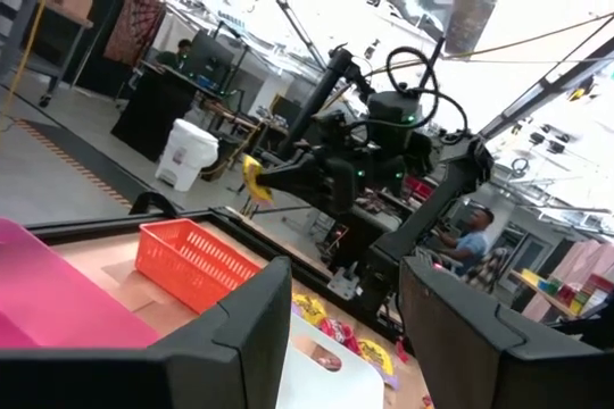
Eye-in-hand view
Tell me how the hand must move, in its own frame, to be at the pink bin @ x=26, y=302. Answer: left 0.245 meters, then down 0.119 meters, then forward 0.156 meters
